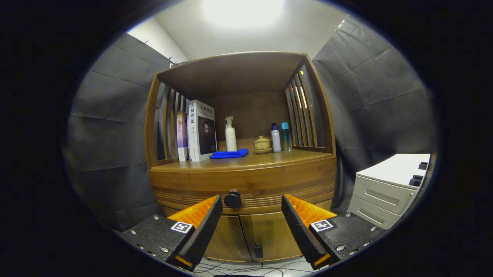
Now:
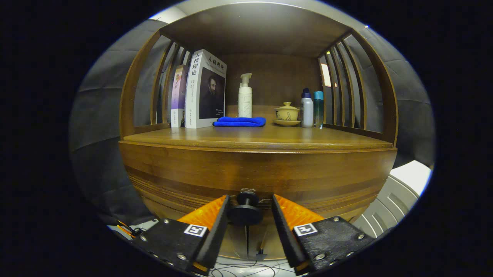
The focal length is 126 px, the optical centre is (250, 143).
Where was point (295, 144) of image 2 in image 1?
moved
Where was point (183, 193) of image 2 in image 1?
hidden
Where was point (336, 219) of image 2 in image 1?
on the gripper
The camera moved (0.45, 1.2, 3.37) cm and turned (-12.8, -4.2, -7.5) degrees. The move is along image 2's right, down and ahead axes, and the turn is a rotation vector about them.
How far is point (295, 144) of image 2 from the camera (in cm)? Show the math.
Same point in image 1: it moved, so can't triangulate
Estimated depth ≈ 14.0 cm
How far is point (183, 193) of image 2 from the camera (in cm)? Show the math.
Same point in image 1: hidden, so can't triangulate
Estimated depth ≈ 15.6 cm
